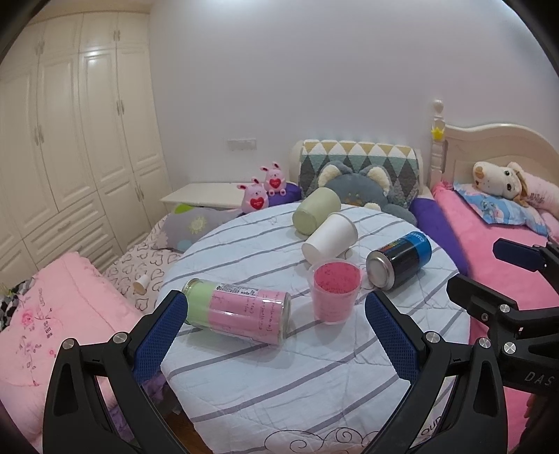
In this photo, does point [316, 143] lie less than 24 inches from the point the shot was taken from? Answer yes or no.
No
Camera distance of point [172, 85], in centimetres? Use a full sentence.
The range from the camera to point [172, 85] is 142 centimetres.
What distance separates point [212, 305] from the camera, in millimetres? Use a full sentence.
Seen from the camera, point [212, 305] lies at a depth of 236 millimetres.
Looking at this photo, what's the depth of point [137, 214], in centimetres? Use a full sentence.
The range from the camera to point [137, 214] is 169 centimetres.
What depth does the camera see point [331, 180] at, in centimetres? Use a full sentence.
Point [331, 180] is at a depth of 101 centimetres.
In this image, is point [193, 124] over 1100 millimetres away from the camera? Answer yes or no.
Yes
